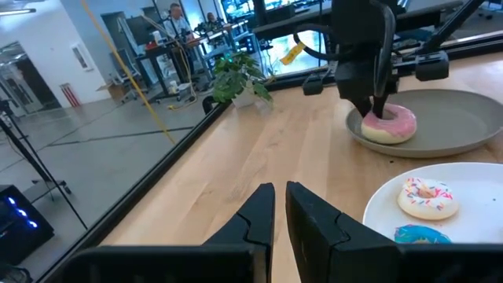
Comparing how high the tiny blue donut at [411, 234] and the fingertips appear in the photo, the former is lower.
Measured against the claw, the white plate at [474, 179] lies right.
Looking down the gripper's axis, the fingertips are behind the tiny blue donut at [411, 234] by 8.7 cm.
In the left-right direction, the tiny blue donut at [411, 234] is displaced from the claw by 13.0 cm right.
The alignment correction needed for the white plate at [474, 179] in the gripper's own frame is 22.9 cm right and 7.4 cm down.
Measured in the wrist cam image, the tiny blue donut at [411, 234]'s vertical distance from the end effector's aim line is 9.7 cm down.
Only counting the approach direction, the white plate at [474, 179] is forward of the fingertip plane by 14.8 cm.
